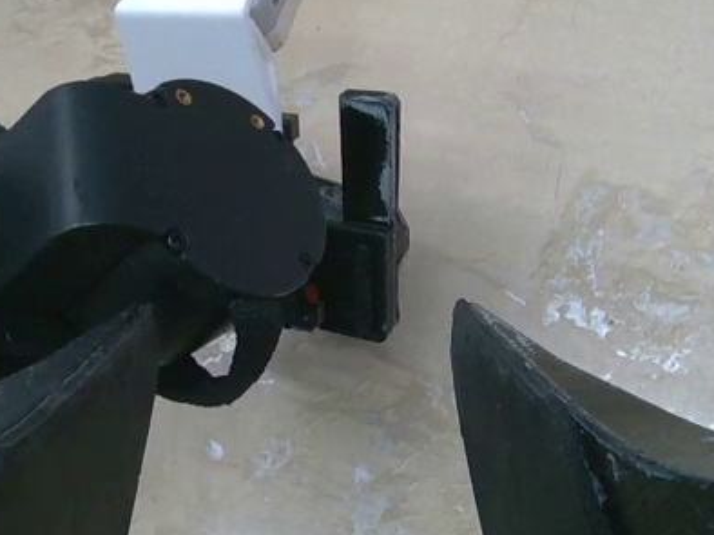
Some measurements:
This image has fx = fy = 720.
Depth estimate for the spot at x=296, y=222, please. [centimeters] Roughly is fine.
17 cm, roughly.
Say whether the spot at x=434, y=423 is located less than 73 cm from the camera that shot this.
Yes.
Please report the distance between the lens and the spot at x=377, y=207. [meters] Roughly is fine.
Its depth is about 0.27 m.
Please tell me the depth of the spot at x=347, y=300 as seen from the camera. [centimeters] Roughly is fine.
I'd say 29 cm.
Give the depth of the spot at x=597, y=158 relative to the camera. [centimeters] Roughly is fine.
Roughly 36 cm.
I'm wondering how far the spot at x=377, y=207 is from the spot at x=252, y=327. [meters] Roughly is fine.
They're about 0.11 m apart.
